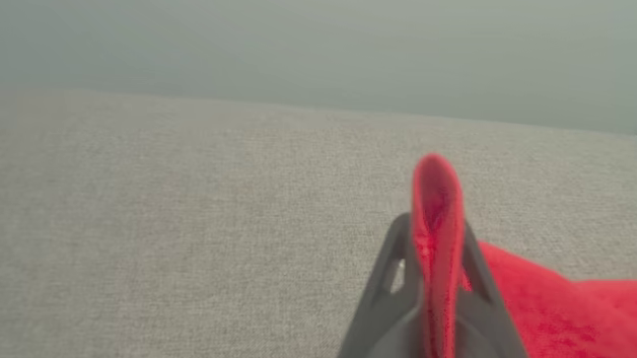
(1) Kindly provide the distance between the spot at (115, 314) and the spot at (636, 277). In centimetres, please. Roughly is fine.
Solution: Approx. 24 centimetres
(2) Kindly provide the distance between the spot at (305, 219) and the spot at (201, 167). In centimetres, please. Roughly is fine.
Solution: Approx. 6 centimetres
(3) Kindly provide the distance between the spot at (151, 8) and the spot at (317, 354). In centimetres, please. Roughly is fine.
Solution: Approx. 51 centimetres
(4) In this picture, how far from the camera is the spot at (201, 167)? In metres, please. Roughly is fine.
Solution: Approx. 0.27 metres
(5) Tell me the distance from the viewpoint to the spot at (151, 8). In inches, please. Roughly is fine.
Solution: Approx. 23 inches
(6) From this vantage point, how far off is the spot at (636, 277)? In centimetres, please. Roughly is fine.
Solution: Approx. 23 centimetres
